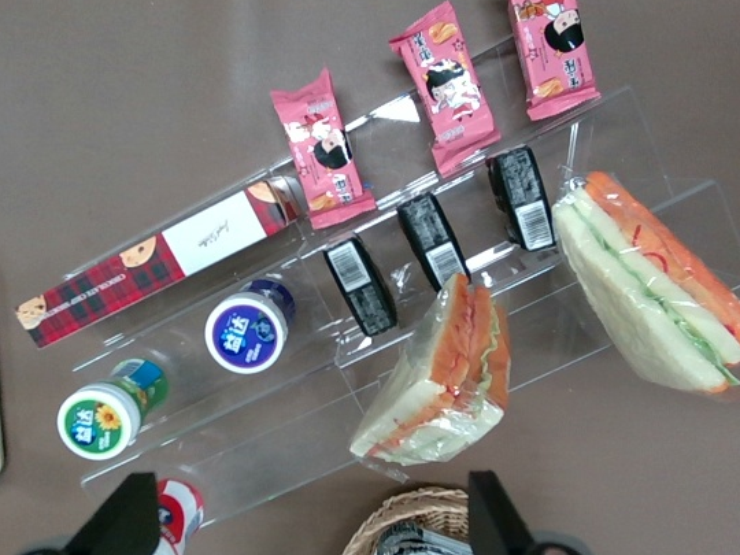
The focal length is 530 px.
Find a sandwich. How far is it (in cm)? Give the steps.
Position in the image: (679, 325)
Edges: (554, 206), (737, 383)
Size in pixels = sqrt((737 - 554)^2 + (383 - 206)^2) = 255 px
Actual size ≈ 14.6 cm
Distance from the camera = focal length * actual size / size in pixels = 530 * 14.6 / 255 = 30.3 cm
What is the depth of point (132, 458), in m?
0.572
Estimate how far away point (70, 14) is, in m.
0.491
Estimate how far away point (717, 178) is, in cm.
49.4
